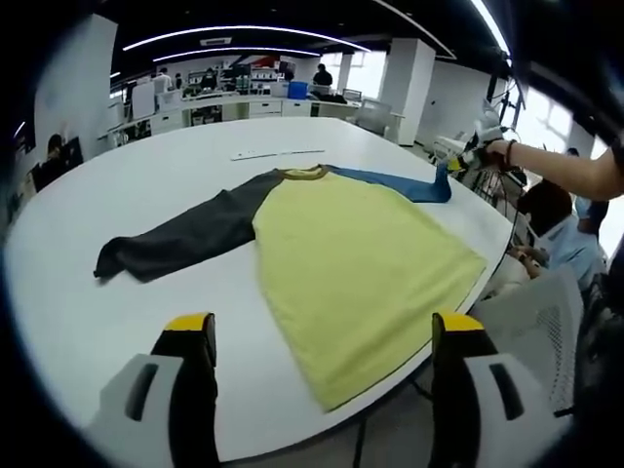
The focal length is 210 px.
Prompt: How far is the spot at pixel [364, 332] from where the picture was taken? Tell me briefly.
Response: Close to 19.6 cm.

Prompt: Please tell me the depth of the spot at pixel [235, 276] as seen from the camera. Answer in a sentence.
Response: Its depth is about 23.2 cm.

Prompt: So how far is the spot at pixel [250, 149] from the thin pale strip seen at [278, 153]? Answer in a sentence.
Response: It's about 9.4 cm.

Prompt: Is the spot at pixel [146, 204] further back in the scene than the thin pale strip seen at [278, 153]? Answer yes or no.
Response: No.

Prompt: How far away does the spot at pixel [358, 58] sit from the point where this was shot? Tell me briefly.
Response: 456.4 cm or so.

